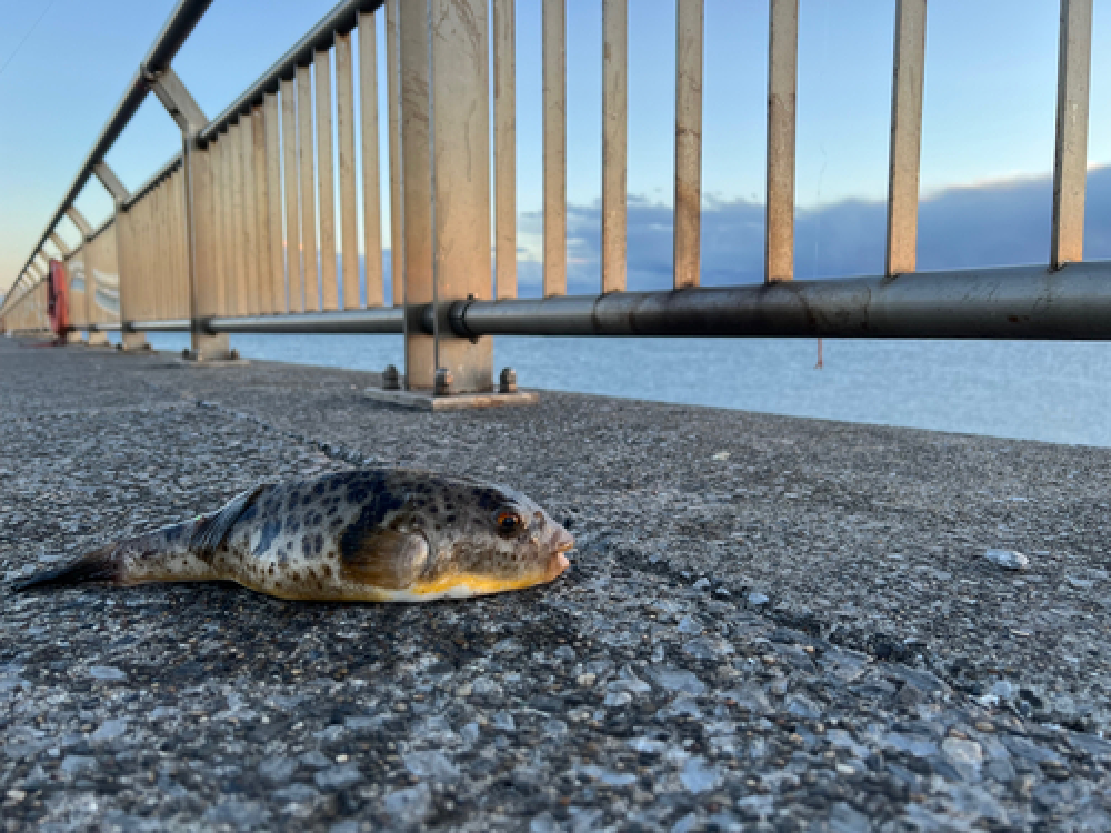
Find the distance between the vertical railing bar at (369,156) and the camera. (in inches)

Depth: 95.7 in.

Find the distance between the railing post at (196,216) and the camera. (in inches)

Depth: 153.0 in.

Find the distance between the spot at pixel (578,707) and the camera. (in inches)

Depth: 36.2 in.

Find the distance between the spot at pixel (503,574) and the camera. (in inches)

Depth: 41.5 in.

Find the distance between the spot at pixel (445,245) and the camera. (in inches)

Depth: 82.0 in.

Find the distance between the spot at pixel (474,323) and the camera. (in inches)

Depth: 80.2 in.

